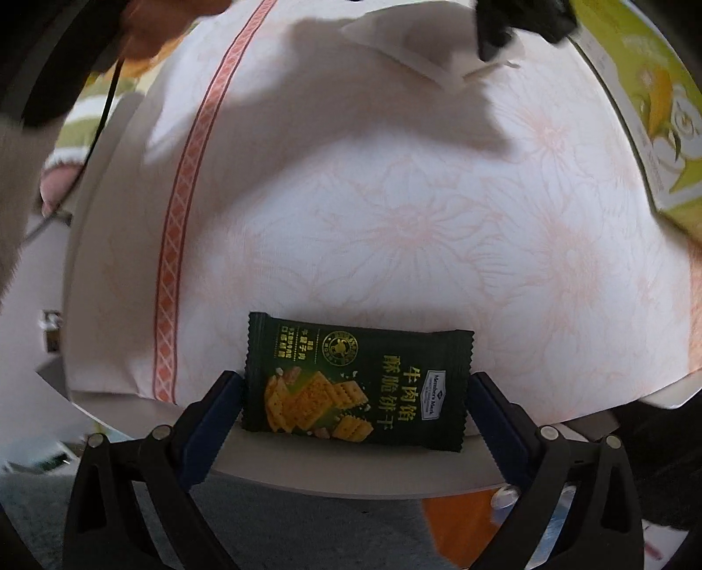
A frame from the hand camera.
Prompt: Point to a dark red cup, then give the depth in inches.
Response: Not in frame.

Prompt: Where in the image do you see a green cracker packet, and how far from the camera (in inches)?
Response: (358, 387), 3 in

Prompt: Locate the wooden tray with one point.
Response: Not in frame.

